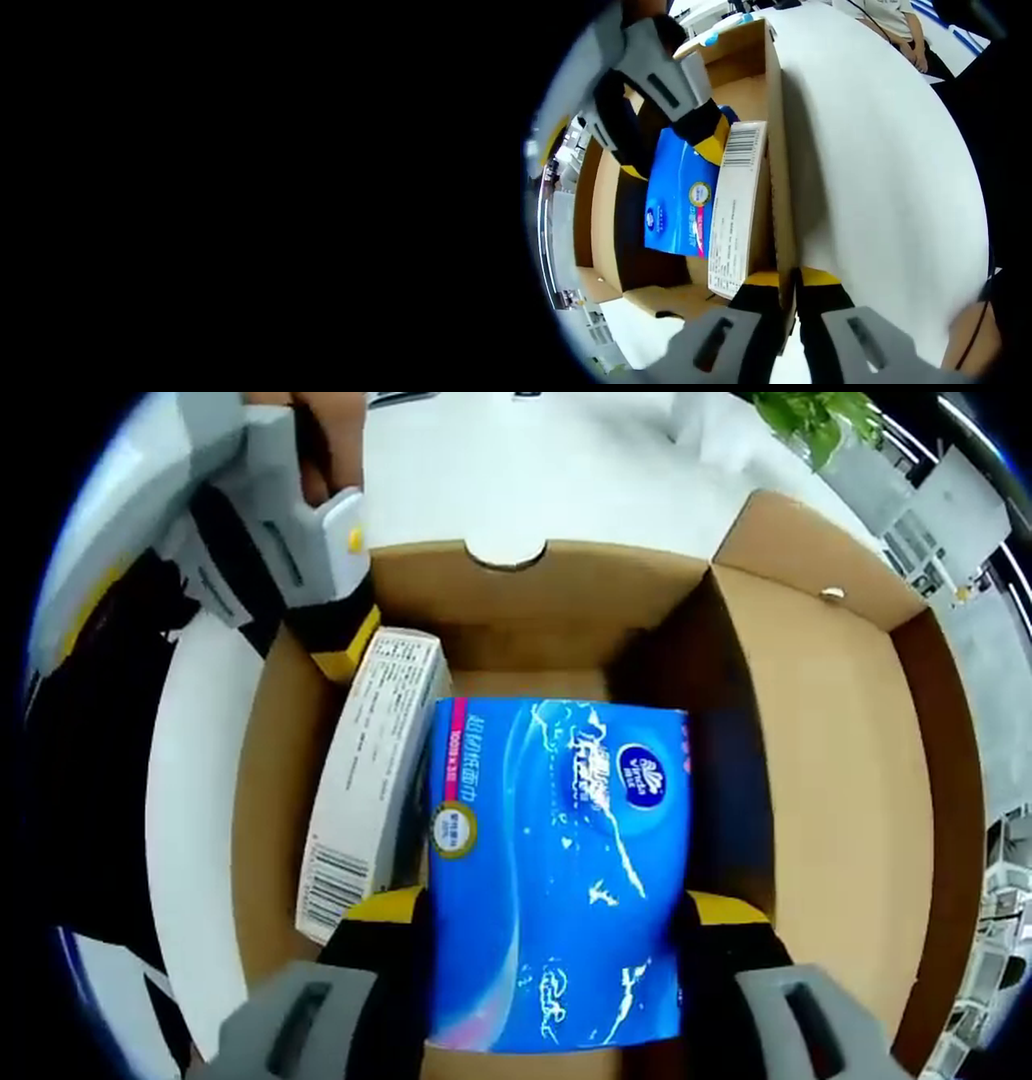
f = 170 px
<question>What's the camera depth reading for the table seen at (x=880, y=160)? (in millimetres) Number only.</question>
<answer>152</answer>
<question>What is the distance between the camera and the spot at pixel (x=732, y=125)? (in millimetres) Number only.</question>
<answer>110</answer>
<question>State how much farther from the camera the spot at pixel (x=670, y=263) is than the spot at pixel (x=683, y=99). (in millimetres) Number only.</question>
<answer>89</answer>
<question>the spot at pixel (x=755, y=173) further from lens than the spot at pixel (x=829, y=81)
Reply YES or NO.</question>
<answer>NO.</answer>
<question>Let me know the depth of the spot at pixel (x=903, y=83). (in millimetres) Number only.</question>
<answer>165</answer>
